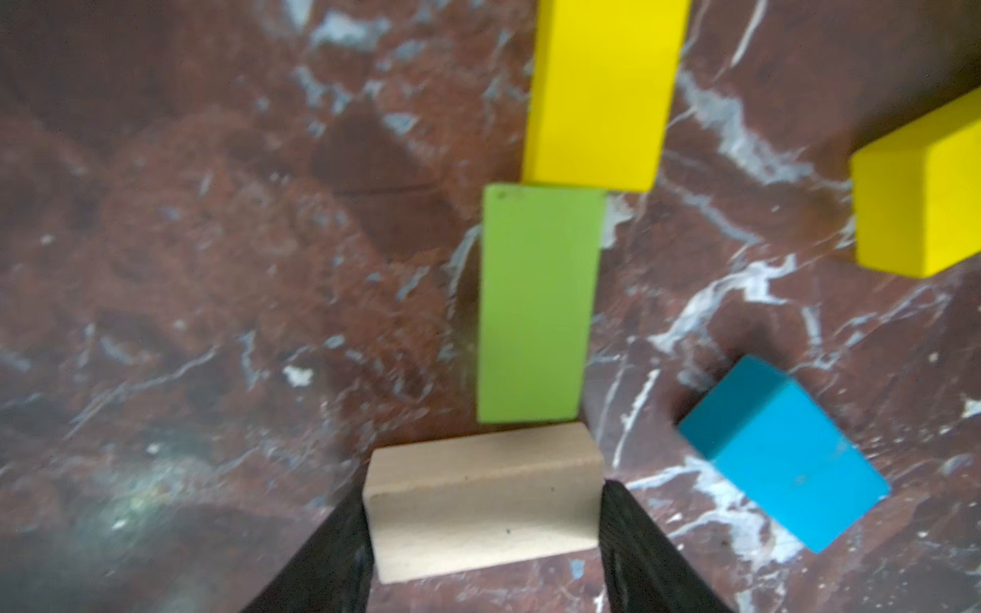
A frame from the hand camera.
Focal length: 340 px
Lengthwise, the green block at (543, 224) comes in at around 5cm.
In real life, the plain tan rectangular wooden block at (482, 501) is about 6cm long.
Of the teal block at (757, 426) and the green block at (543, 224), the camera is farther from the teal block.
